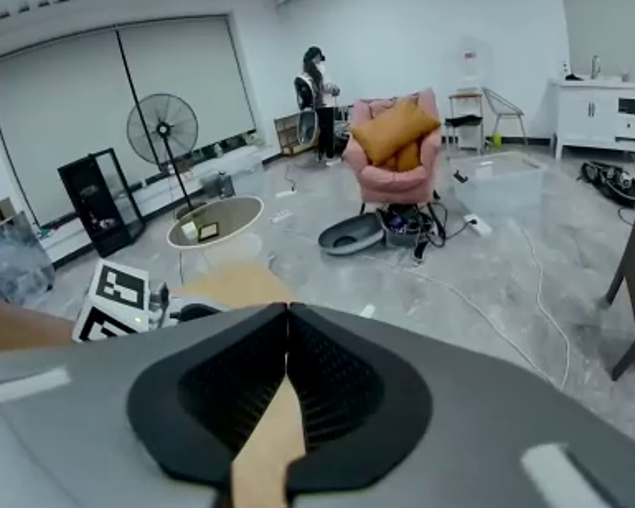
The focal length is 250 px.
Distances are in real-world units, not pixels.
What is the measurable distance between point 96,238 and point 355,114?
2966mm

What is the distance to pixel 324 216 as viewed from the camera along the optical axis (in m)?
2.136

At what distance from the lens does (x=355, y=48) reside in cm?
290.4

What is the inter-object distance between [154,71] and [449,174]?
3985 mm

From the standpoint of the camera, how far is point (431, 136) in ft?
4.686

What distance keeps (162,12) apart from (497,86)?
14.804 feet

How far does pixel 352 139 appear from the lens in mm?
1671

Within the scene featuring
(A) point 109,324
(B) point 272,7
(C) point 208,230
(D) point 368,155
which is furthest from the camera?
(B) point 272,7

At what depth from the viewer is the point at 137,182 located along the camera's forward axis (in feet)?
9.353

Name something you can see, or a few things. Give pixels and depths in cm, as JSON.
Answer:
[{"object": "standing fan", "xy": [160, 127], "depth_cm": 219.9}]

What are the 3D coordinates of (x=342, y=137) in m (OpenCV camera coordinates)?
(0.383, -1.642, 3.306)

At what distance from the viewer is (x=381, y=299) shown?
1.323 metres

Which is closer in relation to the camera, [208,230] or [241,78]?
[208,230]

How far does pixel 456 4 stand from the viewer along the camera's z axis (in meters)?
1.832

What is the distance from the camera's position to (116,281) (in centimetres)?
22.5

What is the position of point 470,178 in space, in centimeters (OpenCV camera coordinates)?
(110.0, -47.9, 159.2)

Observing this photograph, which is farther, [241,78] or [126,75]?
[241,78]

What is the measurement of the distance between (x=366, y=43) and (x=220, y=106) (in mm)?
2524
